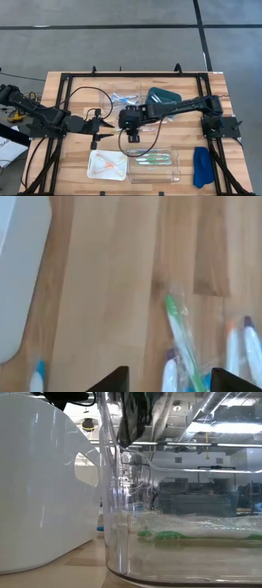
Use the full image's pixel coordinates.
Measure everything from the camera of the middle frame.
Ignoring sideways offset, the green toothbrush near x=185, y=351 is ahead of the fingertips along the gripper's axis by 5.3 inches.
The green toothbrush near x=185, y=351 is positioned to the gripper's right.
